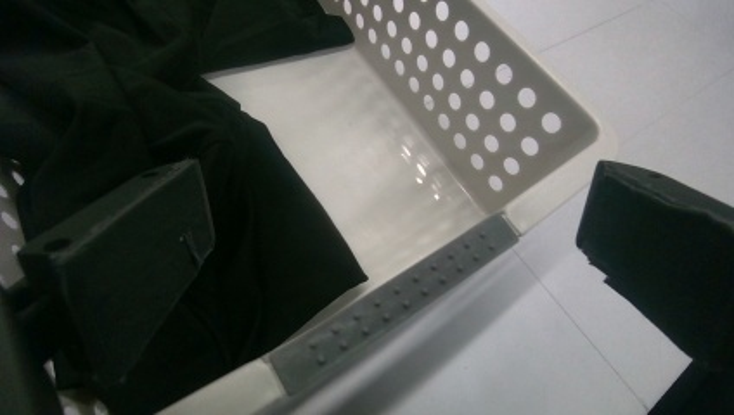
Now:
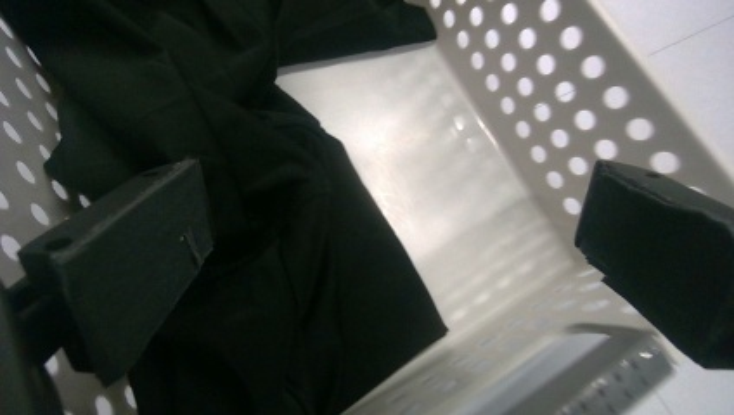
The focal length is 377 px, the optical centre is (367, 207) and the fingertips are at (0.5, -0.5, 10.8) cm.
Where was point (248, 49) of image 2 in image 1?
[170, 42]
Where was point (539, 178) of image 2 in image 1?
[458, 155]
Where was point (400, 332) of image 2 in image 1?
[320, 282]
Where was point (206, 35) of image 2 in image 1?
[136, 37]
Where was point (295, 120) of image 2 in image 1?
[213, 96]
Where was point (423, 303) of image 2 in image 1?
[344, 258]
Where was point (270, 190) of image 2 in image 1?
[179, 142]
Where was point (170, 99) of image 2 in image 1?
[87, 69]
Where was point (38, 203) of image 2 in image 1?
out of view
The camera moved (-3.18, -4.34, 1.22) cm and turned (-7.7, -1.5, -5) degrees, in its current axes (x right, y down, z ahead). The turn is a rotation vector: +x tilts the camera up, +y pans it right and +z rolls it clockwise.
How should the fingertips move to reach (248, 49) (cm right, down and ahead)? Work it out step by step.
Match in image 1: (170, 42)
Lens distortion: small
With the camera's turn undone = (170, 42) rotated by (7.7, 1.5, 5) degrees = (186, -38)
Shift in y = -38 - 49 = -87 px
Pixels from centre = -38 - 207 = -245 px
Depth = (focal length * move down - pixels from centre * move ahead) / shift = (377 * (-4.34) - (-245) * 1.22) / (-87) = (-1636.18 - (-298.9)) / (-87) = -1337.28 / (-87) = 15.4 cm
Right of the camera = (x - centre x) * depth / focal length = (248 - 367) * 15.4 / 377 = -4.9 cm
Down from the camera = (y - centre y) * depth / focal length = (49 - 207) * 15.4 / 377 = -6.5 cm
From the fingertips = (right, down, depth) - fingertips = (-4.9, -6.5, 15.4) - (0.5, -0.5, 10.8) = (-5.4, -6.0, 4.6) cm
Would closing now pinch that exact spot? no
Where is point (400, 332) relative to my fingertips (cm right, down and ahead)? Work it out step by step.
Match in image 1: (320, 282)
Lens distortion: small
With the camera's turn undone = (320, 282) rotated by (7.7, 1.5, 5) degrees = (327, 226)
Shift in y = 226 - 332 = -106 px
Pixels from centre = 226 - 207 = 19 px
Depth = (focal length * move down - pixels from centre * move ahead) / shift = (377 * (-4.34) - 19 * 1.22) / (-106) = (-1636.18 - 23.18) / (-106) = -1659.36 / (-106) = 15.7 cm
Right of the camera = (x - centre x) * depth / focal length = (400 - 367) * 15.7 / 377 = 1.4 cm
Down from the camera = (y - centre y) * depth / focal length = (332 - 207) * 15.7 / 377 = 5.2 cm
From the fingertips = (right, down, depth) - fingertips = (1.4, 5.2, 15.7) - (0.5, -0.5, 10.8) = (0.9, 5.7, 4.9) cm
Would closing now pinch that exact spot? no
